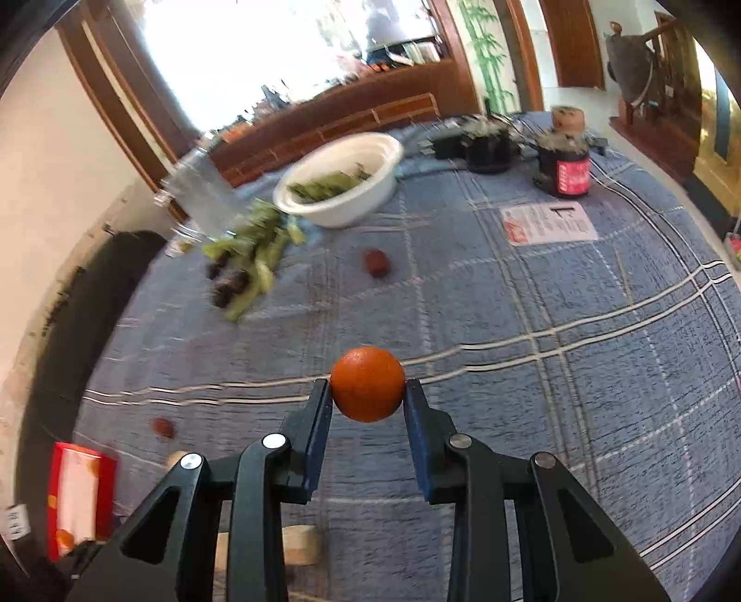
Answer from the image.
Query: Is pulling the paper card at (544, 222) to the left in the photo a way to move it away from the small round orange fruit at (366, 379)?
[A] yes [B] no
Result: B
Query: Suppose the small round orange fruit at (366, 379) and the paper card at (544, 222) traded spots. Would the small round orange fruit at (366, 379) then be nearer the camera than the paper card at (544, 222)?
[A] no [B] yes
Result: A
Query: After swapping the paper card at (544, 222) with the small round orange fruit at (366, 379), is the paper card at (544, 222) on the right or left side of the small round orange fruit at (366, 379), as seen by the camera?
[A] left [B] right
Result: A
